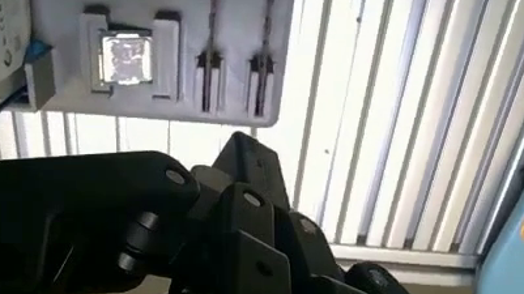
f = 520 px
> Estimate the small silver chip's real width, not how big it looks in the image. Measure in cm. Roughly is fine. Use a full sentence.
To fit around the small silver chip, the fingers should spread 3 cm.
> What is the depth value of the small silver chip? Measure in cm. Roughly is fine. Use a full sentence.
The estimated depth of the small silver chip from the camera is 34 cm.
